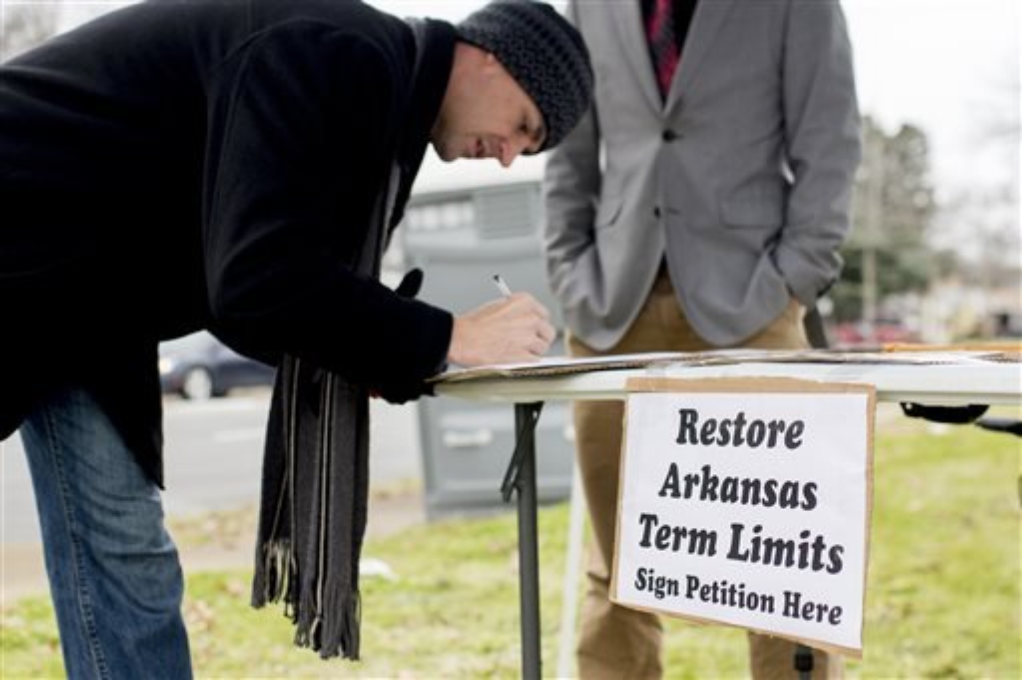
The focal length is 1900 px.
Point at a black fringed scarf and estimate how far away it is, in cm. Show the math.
Pixel: (336, 427)
Opposite edges: (300, 643), (426, 20)
Apparent span = √((426 − 300)² + (643 − 20)²) = 636 px
Real span ≈ 99.1 cm
Depth = focal length × real span / apparent span = 1900 × 99.1 / 636 = 296.1 cm
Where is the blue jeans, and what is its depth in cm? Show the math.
Pixel: (104, 547)
Opposite edges: (60, 391), (142, 677)
Apparent span = √((142 − 60)² + (677 − 391)²) = 298 px
Real span ≈ 46.6 cm
Depth = focal length × real span / apparent span = 1900 × 46.6 / 298 = 297.1 cm
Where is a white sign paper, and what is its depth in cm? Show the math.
Pixel: (749, 509)
Opposite edges: (625, 437), (865, 575)
Apparent span = √((865 − 625)² + (575 − 437)²) = 277 px
Real span ≈ 38.1 cm
Depth = focal length × real span / apparent span = 1900 × 38.1 / 277 = 261.3 cm
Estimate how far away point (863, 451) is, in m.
2.53
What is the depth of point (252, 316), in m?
2.68
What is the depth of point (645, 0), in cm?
382.0
